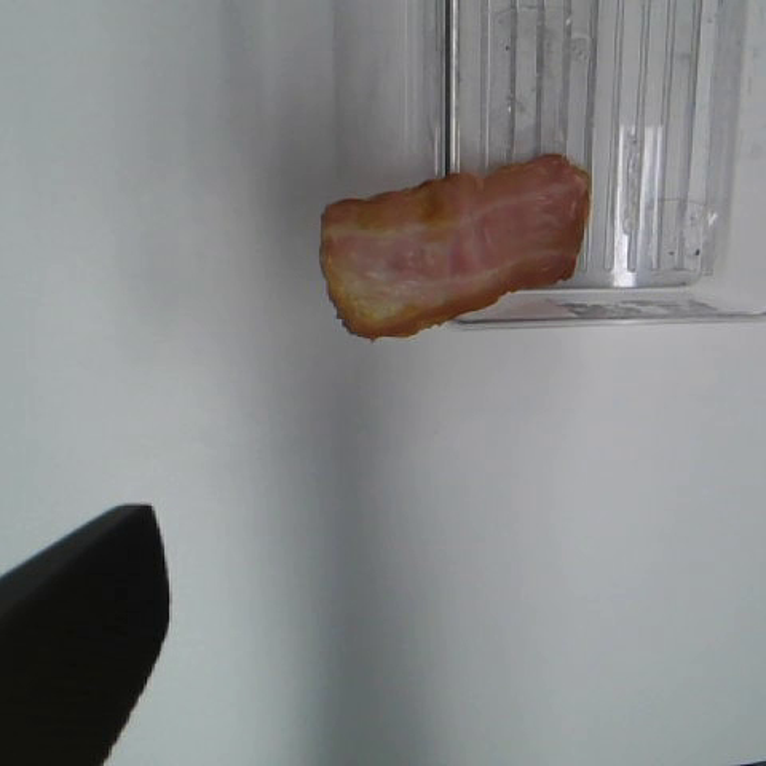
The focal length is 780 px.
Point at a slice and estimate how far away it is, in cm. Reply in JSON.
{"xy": [418, 256], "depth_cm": 23.8}
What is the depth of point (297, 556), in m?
0.306
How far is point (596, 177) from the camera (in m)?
0.316
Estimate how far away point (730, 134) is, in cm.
33.0
